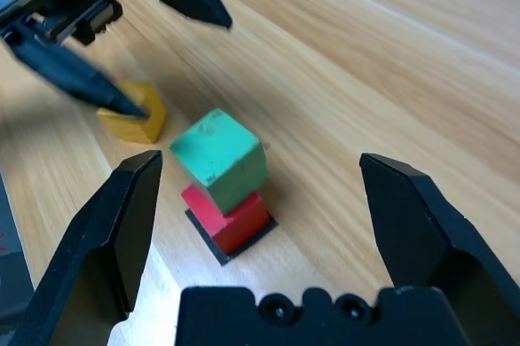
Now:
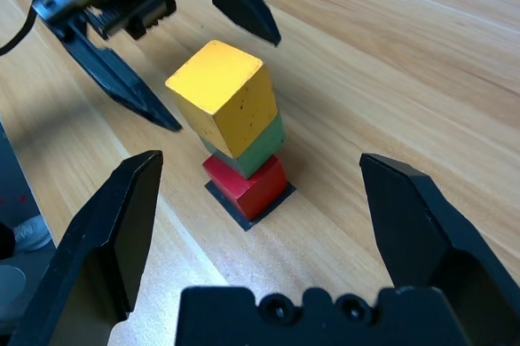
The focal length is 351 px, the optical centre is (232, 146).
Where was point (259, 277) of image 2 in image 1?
hidden
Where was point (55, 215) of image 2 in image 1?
[29, 227]
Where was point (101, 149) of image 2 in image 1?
[83, 159]
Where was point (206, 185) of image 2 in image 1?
[186, 212]
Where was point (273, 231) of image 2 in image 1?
[250, 269]
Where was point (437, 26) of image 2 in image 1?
[441, 60]
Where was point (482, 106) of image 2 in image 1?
[479, 153]
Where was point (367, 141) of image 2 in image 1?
[357, 180]
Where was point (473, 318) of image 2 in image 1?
on the gripper
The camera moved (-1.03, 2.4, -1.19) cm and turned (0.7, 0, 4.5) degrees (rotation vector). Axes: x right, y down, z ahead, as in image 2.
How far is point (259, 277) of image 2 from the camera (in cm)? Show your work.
Same point in image 1: hidden, so can't triangulate
Depth by eye ≈ 23.0 cm
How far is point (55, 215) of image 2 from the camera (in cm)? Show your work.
Same point in image 1: (29, 227)
Lens distortion: small
Without the rotation = (29, 227) rotated by (-0.7, 0, -4.5) degrees = (36, 247)
Parallax in y = 247 - 215 = 32 px
Pixels from centre = 247 - 146 = 101 px
Depth = (focal length · move down - pixels from centre · move ahead) / parallax = (351 · 2.4 - 101 · (-1.19)) / 32 = (842.4 - (-120.19)) / 32 = 962.59 / 32 = 30.1 cm
